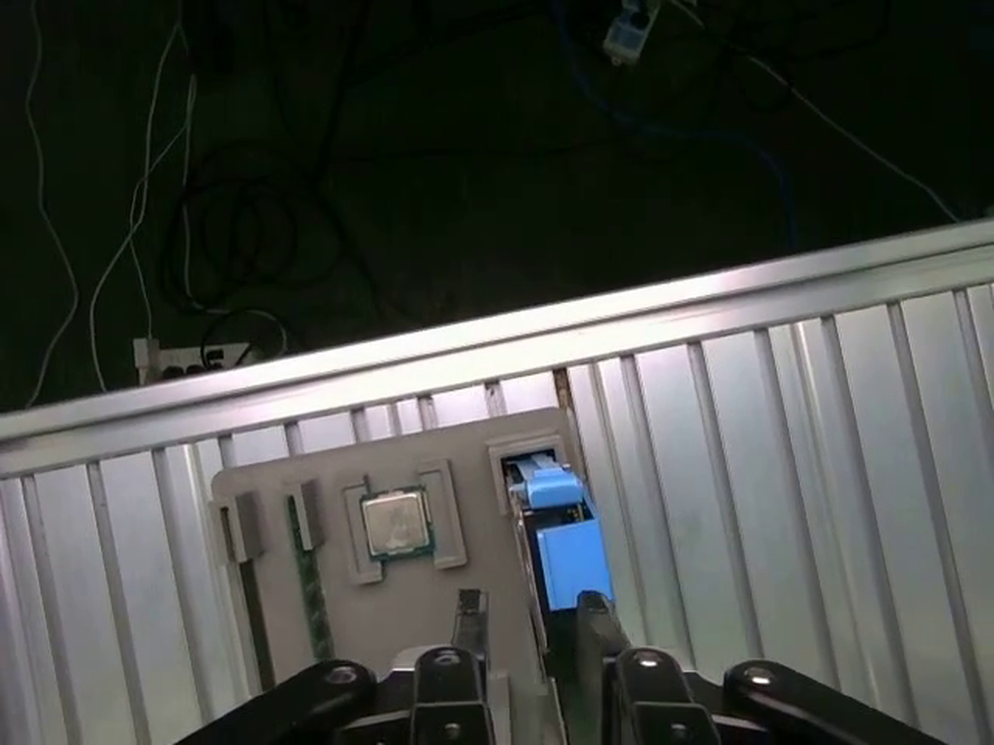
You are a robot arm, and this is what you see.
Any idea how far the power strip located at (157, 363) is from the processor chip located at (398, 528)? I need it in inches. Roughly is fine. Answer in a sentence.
The distance is about 41 inches.
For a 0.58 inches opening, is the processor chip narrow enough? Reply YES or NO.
NO
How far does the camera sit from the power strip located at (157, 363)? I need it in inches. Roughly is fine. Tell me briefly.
Around 46 inches.
